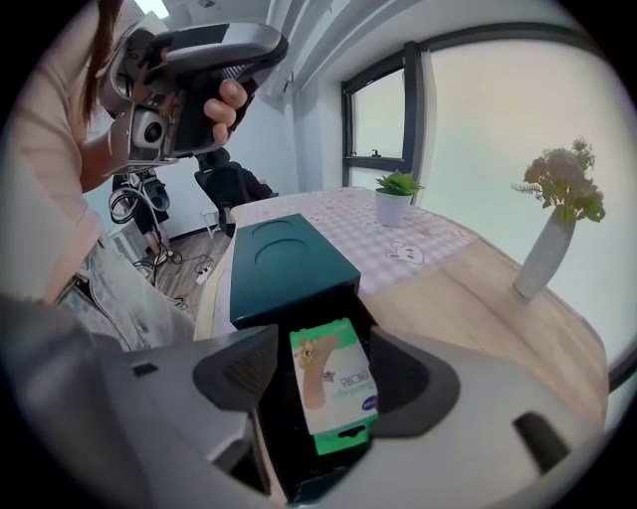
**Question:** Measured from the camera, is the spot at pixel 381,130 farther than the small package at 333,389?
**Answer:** yes

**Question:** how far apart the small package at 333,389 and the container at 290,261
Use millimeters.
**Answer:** 157

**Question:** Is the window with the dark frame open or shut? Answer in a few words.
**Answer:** It looks shut.

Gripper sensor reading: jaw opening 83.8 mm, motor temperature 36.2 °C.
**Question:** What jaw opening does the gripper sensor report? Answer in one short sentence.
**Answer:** The reported jaw opening is 83.8 mm.

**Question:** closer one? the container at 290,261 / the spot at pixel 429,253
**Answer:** container at 290,261

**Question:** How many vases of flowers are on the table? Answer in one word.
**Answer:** One

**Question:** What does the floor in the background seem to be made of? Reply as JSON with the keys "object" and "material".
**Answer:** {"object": "floor", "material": "wood or wood-look planks"}

